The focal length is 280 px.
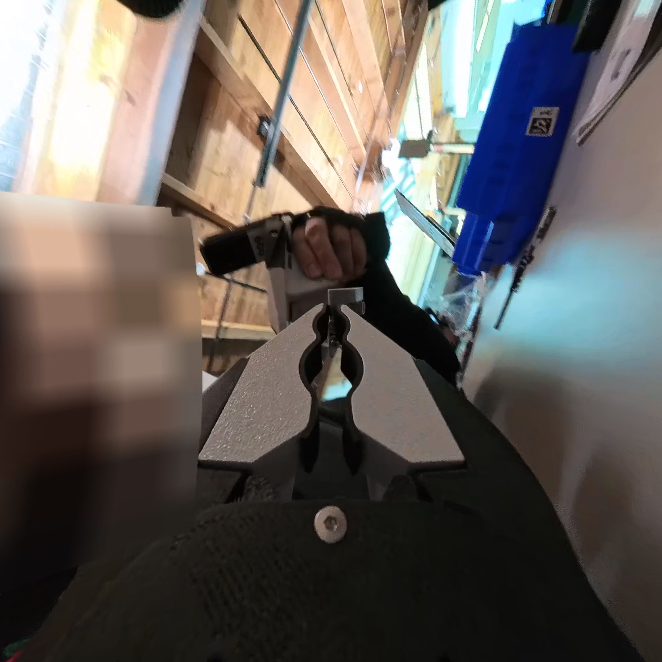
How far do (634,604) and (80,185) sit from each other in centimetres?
247.4

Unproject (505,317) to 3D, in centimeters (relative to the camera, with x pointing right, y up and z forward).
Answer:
(23.9, 1.9, 37.9)

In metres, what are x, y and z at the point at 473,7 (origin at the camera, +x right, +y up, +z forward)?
(2.381, 5.423, 4.650)

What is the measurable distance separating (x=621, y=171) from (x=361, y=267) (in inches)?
7.12

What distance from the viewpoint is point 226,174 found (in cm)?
315.0

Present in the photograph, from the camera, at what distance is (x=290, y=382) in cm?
8.5

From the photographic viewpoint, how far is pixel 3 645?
0.191m

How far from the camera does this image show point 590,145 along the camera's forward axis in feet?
0.771

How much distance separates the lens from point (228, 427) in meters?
0.071

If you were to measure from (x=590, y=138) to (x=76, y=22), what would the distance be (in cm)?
254.1

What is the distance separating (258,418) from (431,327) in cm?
33.7

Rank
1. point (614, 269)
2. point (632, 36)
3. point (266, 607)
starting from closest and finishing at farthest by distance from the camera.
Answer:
point (266, 607) < point (614, 269) < point (632, 36)

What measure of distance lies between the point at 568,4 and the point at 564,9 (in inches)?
0.75

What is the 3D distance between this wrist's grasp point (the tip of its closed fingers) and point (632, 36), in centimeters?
30.5

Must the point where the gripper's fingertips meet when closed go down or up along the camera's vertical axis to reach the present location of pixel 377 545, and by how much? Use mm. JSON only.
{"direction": "down", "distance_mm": 51}

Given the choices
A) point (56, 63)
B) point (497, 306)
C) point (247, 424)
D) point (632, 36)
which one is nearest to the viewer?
point (247, 424)

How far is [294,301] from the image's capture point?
0.231 metres

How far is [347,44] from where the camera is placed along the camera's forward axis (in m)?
4.166

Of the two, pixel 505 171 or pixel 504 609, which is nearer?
pixel 504 609

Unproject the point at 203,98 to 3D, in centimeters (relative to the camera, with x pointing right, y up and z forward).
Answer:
(-124.9, 227.7, 271.6)

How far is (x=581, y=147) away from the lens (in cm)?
26.5

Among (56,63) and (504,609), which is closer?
(504,609)

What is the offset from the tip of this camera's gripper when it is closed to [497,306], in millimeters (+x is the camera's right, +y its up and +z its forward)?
(293, 28, 336)

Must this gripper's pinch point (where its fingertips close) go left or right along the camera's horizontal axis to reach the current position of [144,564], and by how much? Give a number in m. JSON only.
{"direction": "left", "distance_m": 0.030}

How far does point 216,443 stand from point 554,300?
24.0 cm

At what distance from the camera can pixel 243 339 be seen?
3943 millimetres

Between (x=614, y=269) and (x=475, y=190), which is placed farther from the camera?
(x=475, y=190)
